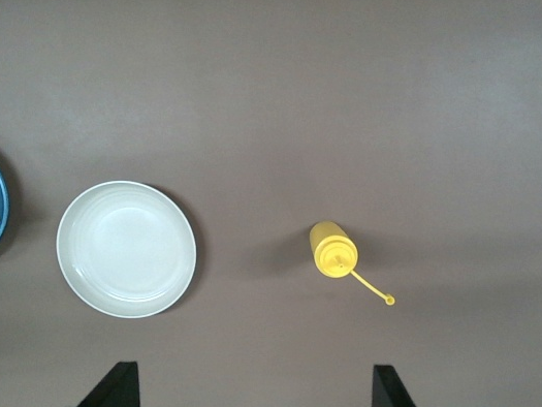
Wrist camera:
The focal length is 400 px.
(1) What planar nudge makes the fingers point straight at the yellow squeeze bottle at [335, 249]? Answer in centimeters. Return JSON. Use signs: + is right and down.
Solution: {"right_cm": 6.7, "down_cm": -0.5}
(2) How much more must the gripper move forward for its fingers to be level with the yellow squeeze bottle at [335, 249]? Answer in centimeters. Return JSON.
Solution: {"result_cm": 27.3}
